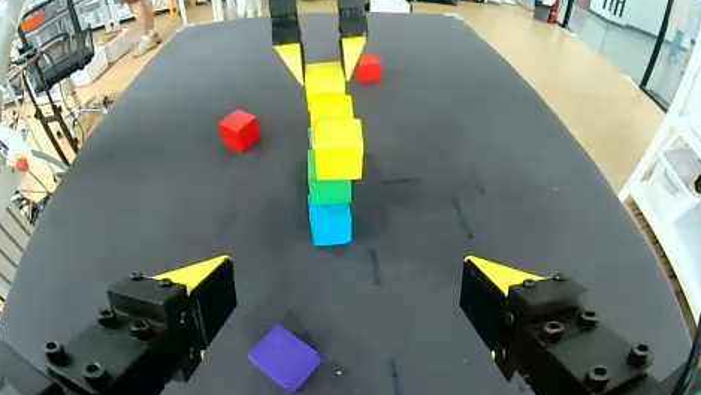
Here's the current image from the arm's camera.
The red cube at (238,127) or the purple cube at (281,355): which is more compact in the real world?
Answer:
purple cube
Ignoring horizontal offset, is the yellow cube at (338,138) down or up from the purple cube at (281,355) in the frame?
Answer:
up
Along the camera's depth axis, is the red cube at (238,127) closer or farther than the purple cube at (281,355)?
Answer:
farther
